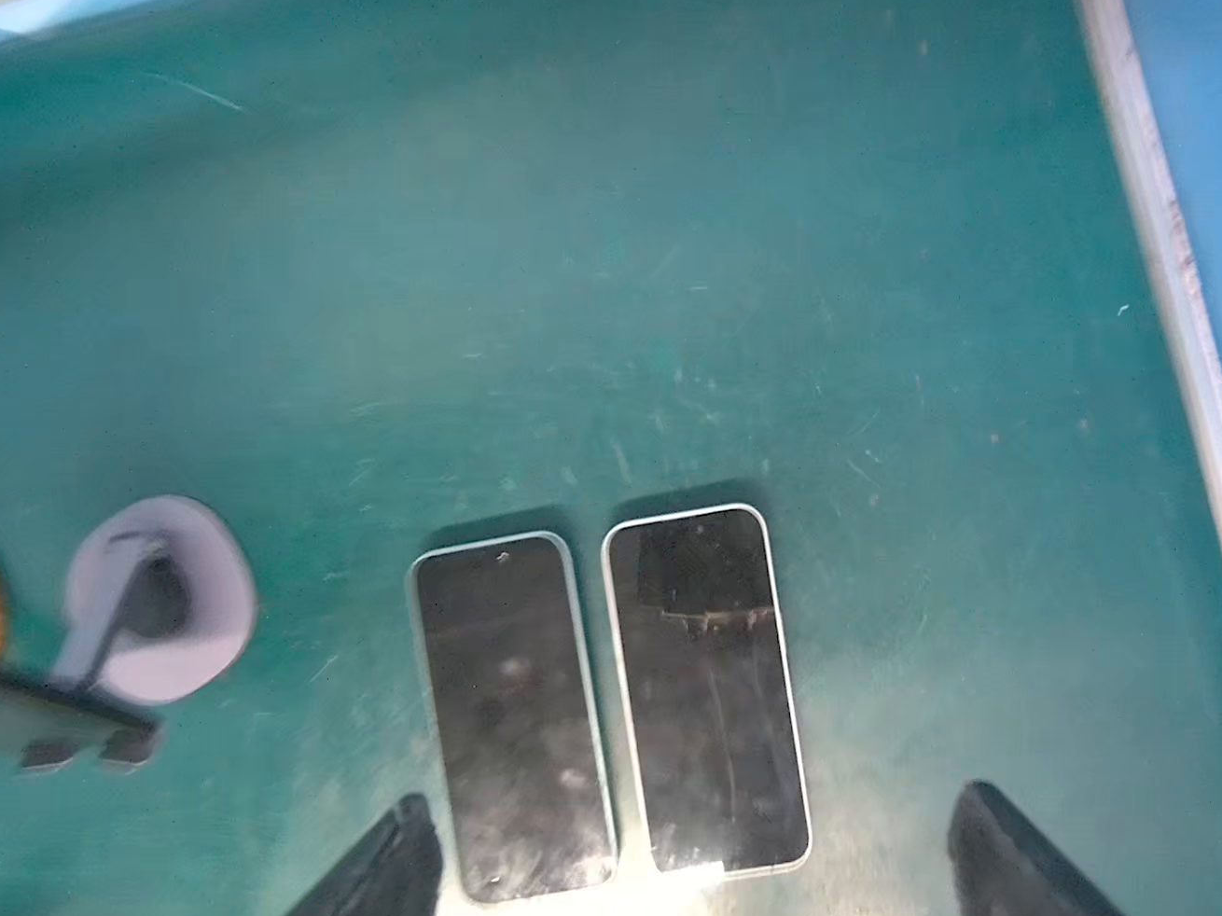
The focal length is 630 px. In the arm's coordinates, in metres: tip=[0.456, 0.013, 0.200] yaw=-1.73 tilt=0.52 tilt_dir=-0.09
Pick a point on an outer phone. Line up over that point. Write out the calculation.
Outer phone: at (493, 593)
Going straight down, the gripper lands at: (693, 610)
Offset right in the picture ≈ -0.089 m
Offset up in the picture ≈ 0.007 m
Picture right, in the arm's axes = (cos(yaw), sin(yaw)) = (cos(-1.73), sin(-1.73)) = (-0.159, -0.987)
Picture up, in the arm's axes = (-sin(yaw), cos(yaw)) = (0.987, -0.159)
Move = offset right * picture right + offset up * picture up = -0.089 * (-0.159, -0.987) + 0.007 * (0.987, -0.159) = (0.021, 0.087) m
New position = tip + move = (0.456, 0.013) + (0.021, 0.087) = (0.477, 0.100) m
Length of the move = sqrt(0.021^2 + 0.087^2) = 0.089 m
Lined up already (within 0.02 m)? 0.089 >= 0.02, so no
